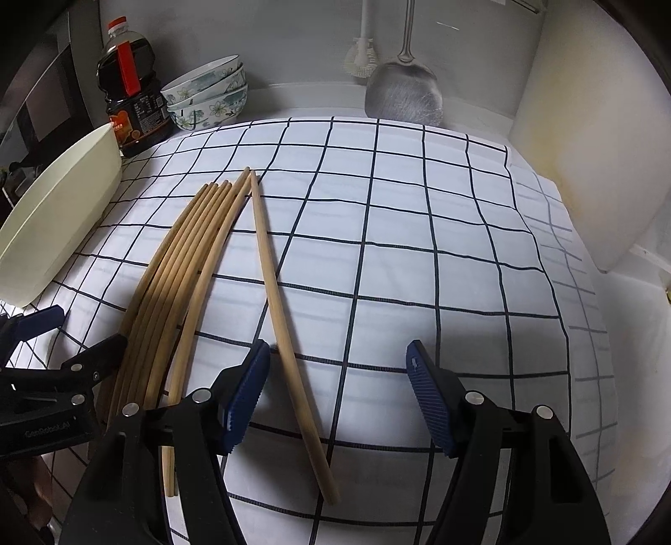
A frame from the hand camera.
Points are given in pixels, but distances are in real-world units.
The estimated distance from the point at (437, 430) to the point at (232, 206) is 19.1 centimeters.
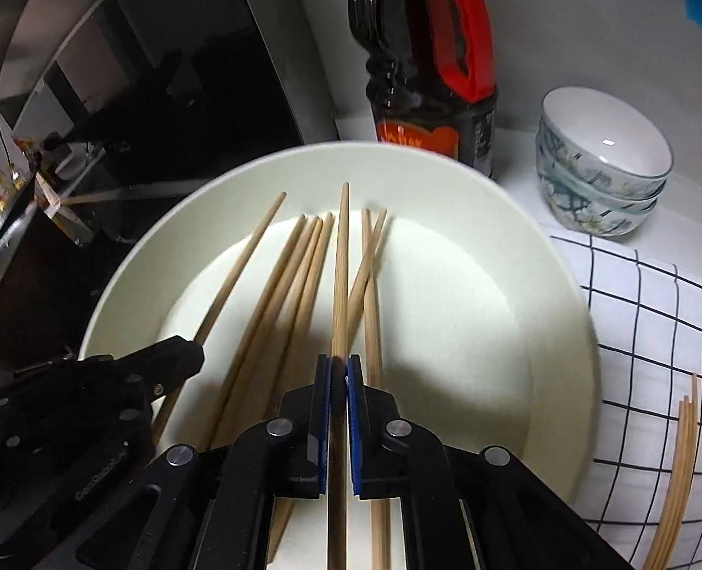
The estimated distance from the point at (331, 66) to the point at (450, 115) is 16.9 centimeters.
